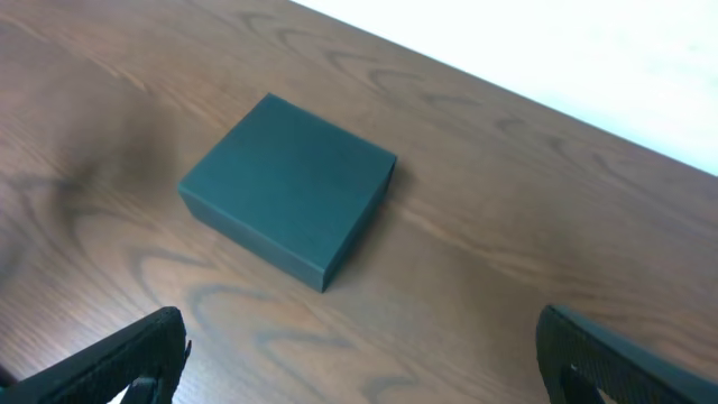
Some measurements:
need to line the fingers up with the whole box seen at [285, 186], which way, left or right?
left
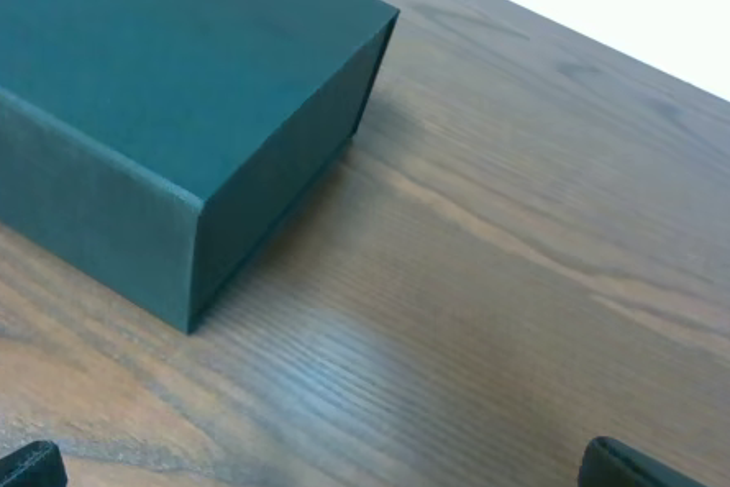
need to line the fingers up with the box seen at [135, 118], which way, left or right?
left
